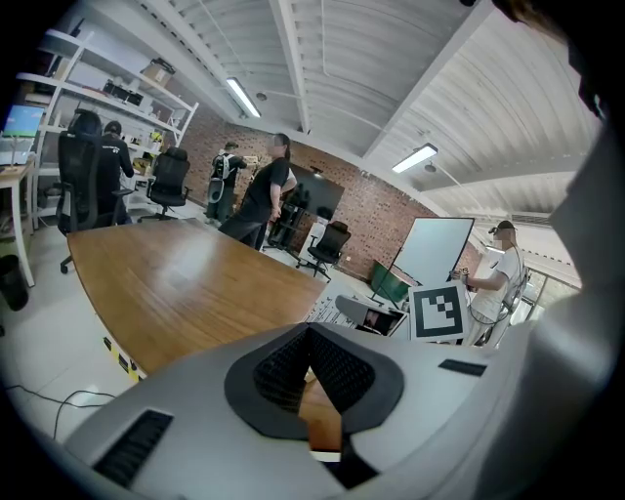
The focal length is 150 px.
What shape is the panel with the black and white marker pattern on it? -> Square
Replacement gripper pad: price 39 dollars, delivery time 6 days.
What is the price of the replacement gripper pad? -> 39 dollars
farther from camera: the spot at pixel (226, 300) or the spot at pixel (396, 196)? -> spot at pixel (396, 196)
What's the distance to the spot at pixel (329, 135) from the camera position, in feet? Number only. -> 10.2
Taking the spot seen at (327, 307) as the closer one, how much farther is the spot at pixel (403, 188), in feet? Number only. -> 9.7
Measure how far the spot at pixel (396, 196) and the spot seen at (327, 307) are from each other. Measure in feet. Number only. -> 13.0
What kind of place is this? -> An office or workshop
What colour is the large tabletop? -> Brown
